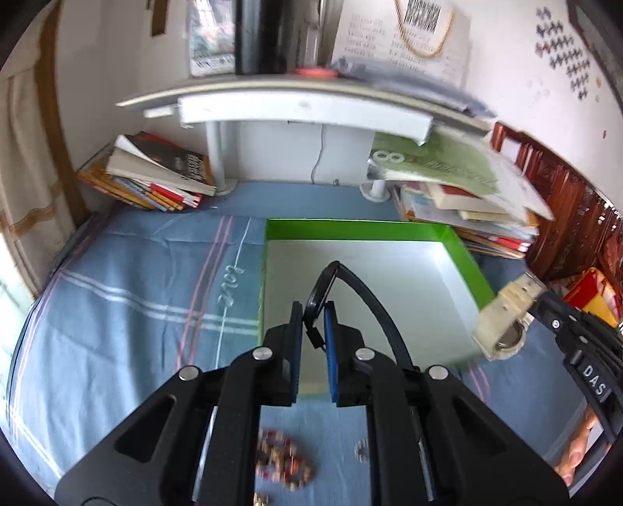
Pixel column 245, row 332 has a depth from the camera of 25.8 centimetres.
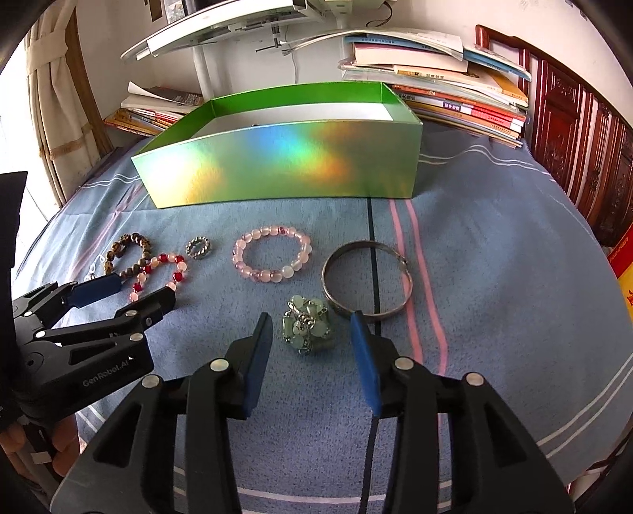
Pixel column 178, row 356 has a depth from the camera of 12.8 centimetres.
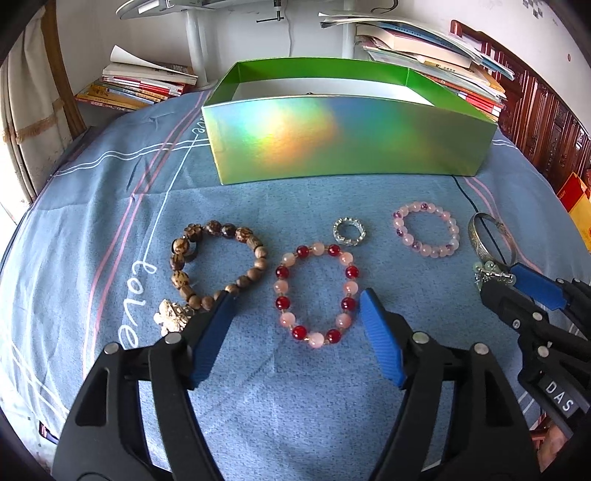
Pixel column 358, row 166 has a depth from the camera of 18.2 centimetres.
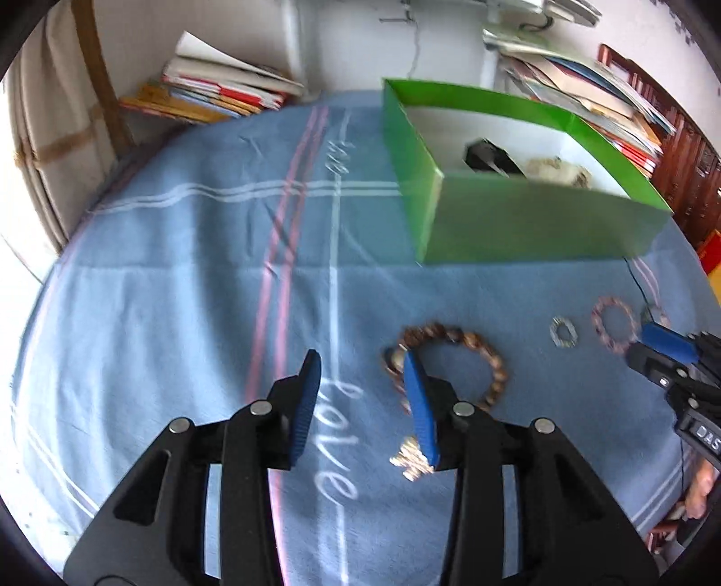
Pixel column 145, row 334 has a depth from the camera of 15.3 centimetres.
